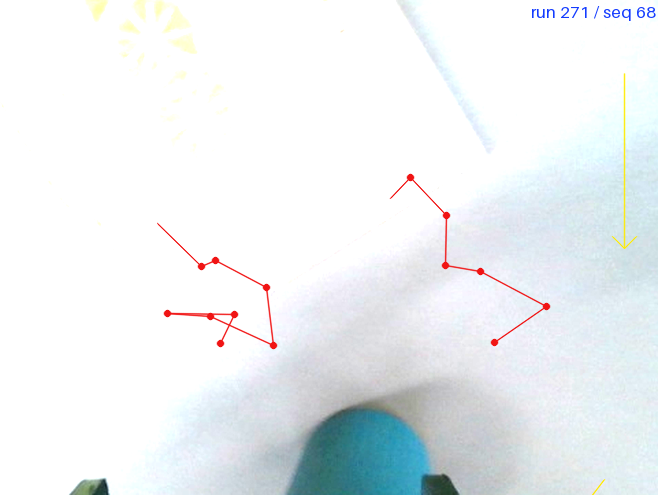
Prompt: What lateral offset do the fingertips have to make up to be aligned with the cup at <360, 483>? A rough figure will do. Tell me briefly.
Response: About 4 centimeters to the right.

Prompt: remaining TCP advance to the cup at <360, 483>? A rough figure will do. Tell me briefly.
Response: About 7 centimeters along the axis.

